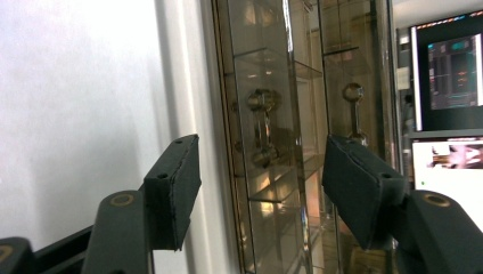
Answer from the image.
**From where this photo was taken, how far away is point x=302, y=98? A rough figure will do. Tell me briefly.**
Maybe 14 centimeters.

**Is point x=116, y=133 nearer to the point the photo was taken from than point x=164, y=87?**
Yes

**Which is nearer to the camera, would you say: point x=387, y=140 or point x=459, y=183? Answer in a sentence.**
It's point x=387, y=140.

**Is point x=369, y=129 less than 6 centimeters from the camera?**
No

